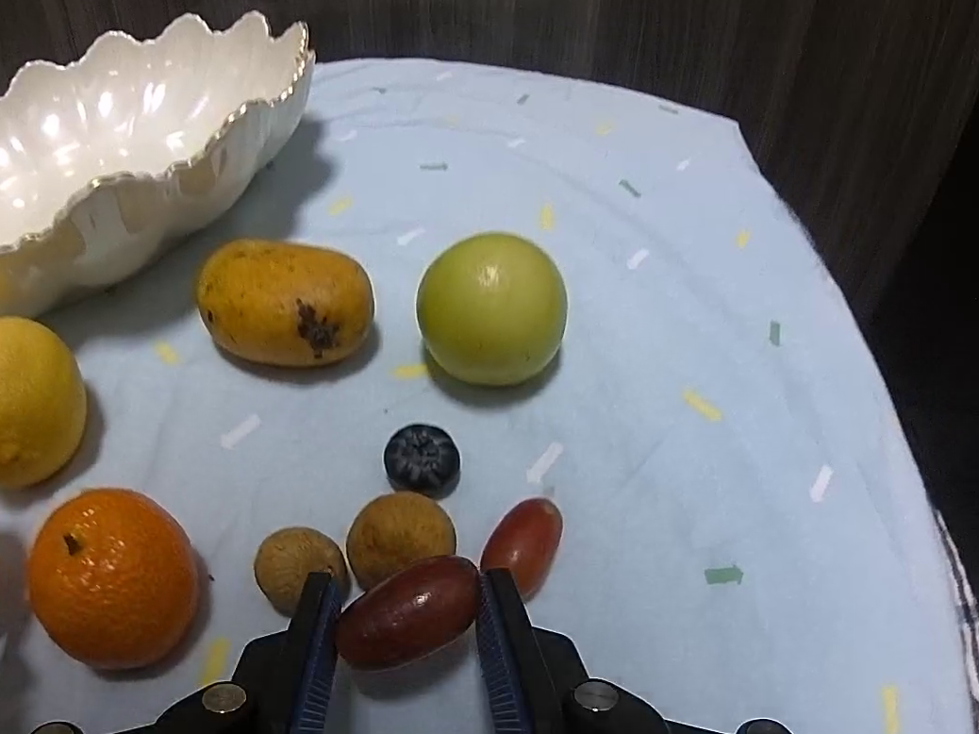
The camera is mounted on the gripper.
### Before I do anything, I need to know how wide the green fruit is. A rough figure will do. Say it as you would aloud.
Five centimetres.

